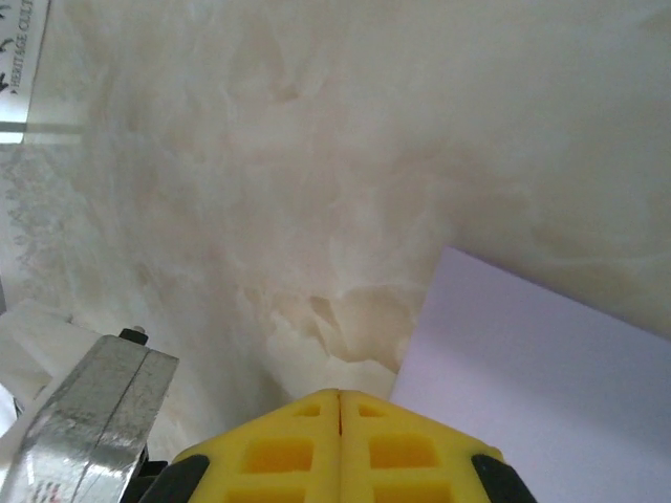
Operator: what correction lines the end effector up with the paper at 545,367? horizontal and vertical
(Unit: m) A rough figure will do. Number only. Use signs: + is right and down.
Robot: [0.05, -0.01]
